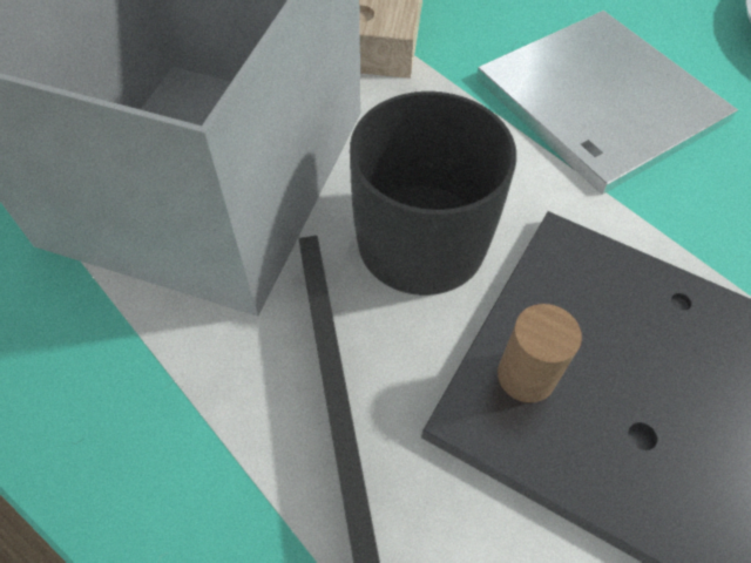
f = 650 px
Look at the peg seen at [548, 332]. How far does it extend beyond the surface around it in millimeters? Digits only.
36
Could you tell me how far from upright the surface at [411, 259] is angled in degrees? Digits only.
2
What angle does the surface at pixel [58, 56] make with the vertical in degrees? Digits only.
0
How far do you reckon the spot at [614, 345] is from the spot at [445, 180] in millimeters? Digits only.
106
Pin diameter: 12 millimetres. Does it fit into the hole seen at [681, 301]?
nope
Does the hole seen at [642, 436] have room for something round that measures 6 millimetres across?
yep
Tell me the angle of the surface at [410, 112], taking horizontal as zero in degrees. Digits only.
90
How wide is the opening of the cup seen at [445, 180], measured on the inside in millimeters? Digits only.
60
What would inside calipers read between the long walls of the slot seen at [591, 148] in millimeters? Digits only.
6
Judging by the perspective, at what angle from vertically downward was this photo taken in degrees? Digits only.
32
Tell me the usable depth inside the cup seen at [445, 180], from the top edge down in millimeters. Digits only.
55
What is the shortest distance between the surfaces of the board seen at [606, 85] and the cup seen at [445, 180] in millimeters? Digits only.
59
